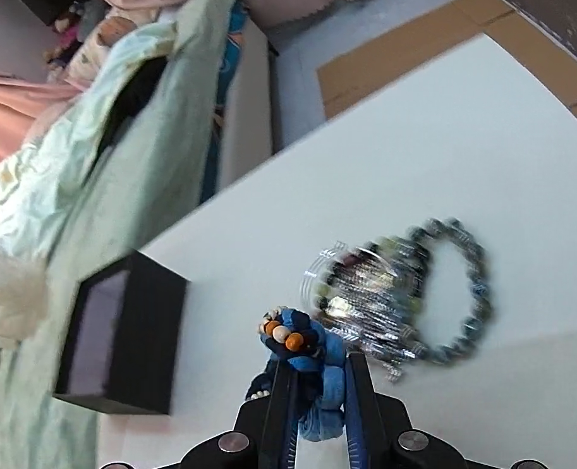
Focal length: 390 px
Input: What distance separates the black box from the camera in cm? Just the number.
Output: 25.6
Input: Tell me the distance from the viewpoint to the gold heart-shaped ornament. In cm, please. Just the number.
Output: not visible
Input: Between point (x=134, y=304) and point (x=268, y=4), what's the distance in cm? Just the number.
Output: 147.1
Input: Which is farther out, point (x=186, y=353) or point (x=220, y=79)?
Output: point (x=220, y=79)
